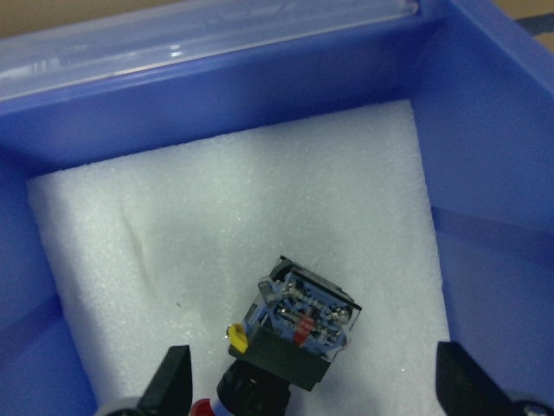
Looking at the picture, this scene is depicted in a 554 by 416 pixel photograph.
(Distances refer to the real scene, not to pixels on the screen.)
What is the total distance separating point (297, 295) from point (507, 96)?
9.7 cm

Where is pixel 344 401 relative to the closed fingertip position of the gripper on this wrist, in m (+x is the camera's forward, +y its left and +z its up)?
(0.029, -0.018, -0.033)

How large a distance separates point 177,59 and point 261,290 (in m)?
0.094

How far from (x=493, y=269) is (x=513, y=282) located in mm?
11

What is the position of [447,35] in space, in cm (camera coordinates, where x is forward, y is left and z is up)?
(14.0, -5.8, 6.1)

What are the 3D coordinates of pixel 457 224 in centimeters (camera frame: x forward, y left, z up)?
(16.5, -7.3, -0.6)

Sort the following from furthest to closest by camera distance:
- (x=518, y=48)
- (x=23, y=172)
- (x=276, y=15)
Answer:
1. (x=23, y=172)
2. (x=276, y=15)
3. (x=518, y=48)

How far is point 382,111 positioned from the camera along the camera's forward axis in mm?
180

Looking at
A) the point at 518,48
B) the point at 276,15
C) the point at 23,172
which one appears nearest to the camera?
the point at 518,48

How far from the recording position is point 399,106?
7.09 inches

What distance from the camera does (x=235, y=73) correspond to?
14.1cm

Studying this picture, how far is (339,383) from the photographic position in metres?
0.188

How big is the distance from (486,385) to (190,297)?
0.389ft

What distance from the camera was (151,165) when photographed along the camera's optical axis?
0.571 ft

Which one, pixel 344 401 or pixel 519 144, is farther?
pixel 344 401

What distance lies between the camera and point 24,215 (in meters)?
0.167

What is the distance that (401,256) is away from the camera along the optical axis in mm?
184

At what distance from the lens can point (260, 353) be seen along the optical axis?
155 mm

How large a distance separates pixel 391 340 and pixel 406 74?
119 mm

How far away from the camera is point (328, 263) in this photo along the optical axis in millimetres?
181

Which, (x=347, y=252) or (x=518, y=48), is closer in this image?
(x=518, y=48)

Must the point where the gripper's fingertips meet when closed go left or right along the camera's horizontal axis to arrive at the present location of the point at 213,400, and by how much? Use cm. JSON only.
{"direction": "left", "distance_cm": 4.1}

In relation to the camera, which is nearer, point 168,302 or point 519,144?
point 519,144

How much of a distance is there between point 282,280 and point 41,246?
0.105 meters

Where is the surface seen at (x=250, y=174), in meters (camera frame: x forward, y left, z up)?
(0.177, 0.013, 0.015)

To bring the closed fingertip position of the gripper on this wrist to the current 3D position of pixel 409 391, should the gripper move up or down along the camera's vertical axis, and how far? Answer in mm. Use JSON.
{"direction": "down", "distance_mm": 29}

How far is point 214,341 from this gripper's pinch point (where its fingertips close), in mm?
47
